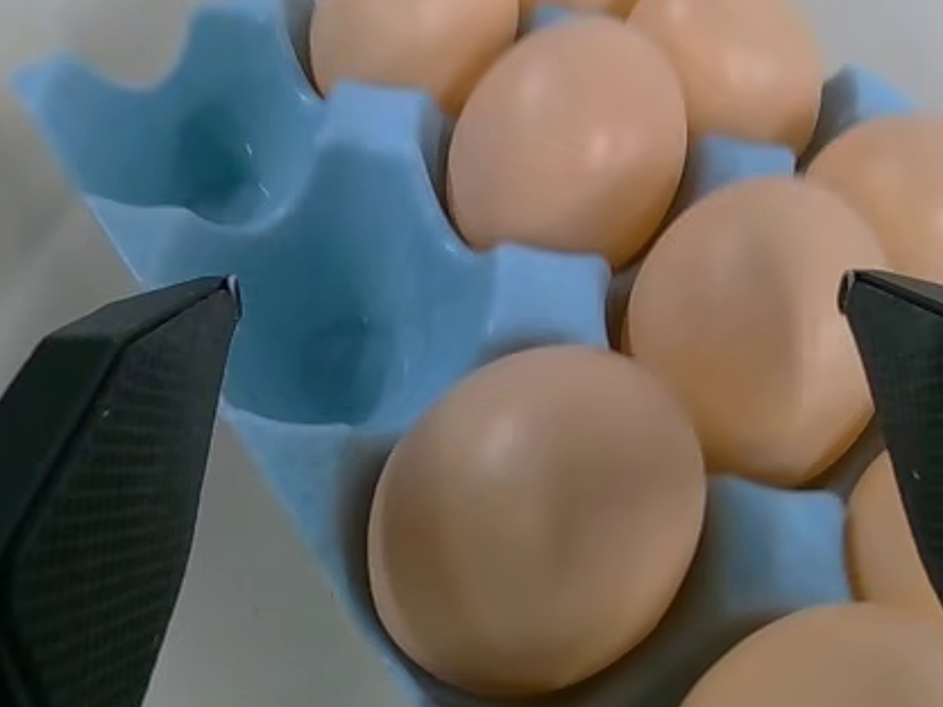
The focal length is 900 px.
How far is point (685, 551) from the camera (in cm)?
12.1
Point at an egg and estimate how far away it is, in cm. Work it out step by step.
Position in the image: (540, 506)
Endpoints: (408, 654), (667, 395)
Span in pixels = √((667 − 408)² + (654 − 395)²) = 366 px
Real span ≈ 4.8 cm
Distance from the camera = focal length × real span ÷ span in pixels = 900 × 4.8 ÷ 366 = 11.8 cm
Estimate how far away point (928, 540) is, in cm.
8.5
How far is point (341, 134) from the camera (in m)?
0.17
